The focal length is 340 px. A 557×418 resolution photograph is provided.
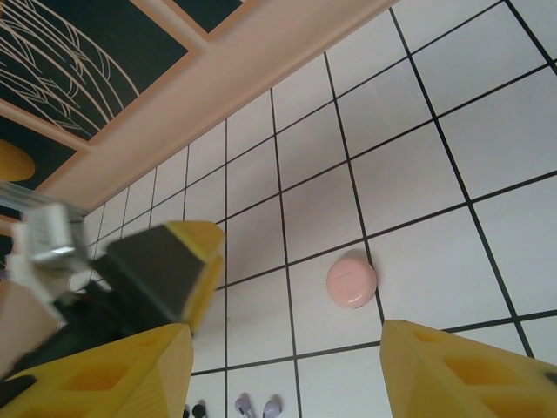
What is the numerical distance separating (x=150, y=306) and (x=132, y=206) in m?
0.577

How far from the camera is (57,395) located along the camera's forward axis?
0.192 feet

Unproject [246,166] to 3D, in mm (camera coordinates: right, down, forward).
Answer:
(-47, -68, 514)

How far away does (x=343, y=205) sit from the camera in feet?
1.250

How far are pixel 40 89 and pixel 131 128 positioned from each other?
15.2 centimetres

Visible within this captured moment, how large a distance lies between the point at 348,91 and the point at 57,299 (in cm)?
38.7

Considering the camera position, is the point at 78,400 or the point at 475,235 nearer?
the point at 78,400

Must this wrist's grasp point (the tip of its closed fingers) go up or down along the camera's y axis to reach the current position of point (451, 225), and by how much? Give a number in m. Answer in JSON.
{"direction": "up", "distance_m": 0.023}

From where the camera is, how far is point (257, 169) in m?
0.495

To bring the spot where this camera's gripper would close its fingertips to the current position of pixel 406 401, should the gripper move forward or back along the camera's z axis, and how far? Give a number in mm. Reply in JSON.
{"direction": "back", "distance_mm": 17}

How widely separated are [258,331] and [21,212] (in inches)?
28.62

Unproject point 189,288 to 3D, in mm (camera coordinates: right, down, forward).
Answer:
(-50, 42, 192)

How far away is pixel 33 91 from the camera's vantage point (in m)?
0.566

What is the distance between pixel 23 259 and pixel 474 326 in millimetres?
319

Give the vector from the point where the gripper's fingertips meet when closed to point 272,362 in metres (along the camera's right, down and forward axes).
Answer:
(-0.008, 0.126, 0.274)

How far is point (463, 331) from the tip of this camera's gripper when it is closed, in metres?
0.234

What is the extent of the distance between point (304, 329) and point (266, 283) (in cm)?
7.7

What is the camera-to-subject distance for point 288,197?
43.8cm

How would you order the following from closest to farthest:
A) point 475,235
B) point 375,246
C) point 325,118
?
point 475,235 → point 375,246 → point 325,118

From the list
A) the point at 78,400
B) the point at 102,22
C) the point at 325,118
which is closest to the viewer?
the point at 78,400

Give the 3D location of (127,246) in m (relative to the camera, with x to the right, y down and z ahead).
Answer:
(-0.084, 0.019, 0.190)

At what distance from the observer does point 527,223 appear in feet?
0.873

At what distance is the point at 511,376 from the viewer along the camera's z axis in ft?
0.206

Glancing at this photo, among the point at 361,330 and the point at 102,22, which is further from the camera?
the point at 102,22

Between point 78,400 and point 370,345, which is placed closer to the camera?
point 78,400

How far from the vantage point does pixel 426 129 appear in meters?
0.351

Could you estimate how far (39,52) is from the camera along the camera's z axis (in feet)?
1.670
